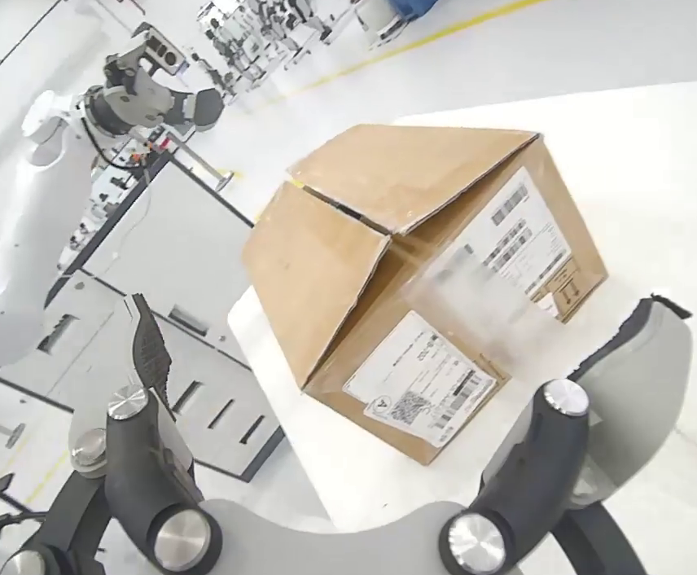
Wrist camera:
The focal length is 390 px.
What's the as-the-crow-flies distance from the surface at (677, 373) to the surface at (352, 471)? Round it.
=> Around 40 centimetres.
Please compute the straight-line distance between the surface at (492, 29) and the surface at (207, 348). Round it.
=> Around 233 centimetres.
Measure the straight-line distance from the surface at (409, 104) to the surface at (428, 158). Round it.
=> Around 227 centimetres.
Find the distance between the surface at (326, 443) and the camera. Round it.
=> Around 47 centimetres.
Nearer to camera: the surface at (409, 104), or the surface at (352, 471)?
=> The surface at (352, 471).
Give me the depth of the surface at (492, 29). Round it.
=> Around 217 centimetres.
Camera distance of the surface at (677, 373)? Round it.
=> Around 7 centimetres.
